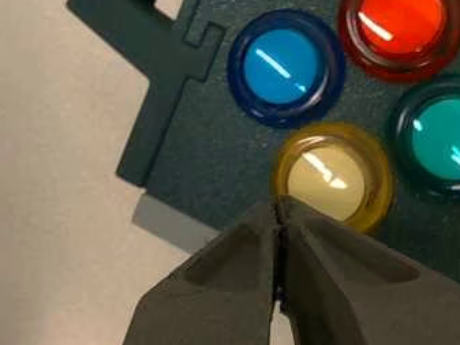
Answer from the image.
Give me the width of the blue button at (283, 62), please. approximately 0.8 in
